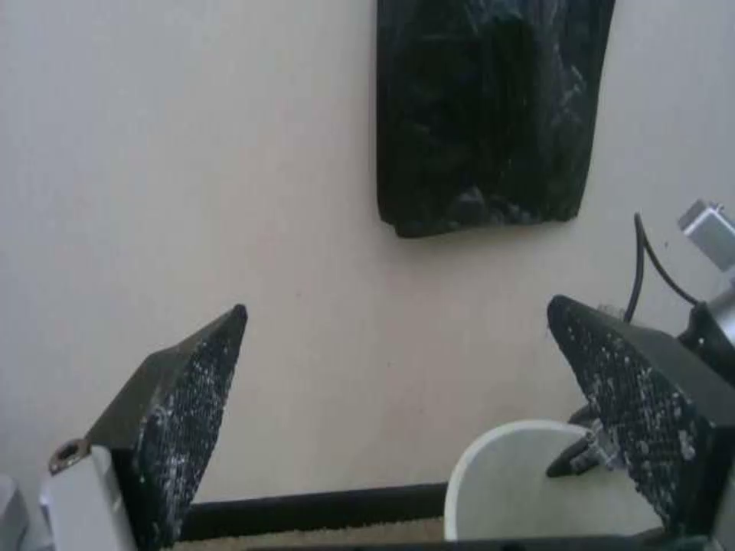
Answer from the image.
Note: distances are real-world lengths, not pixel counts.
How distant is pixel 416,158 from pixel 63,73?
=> Roughly 41.1 cm.
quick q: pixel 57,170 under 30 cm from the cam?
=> No
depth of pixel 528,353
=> About 60.7 cm from the camera.
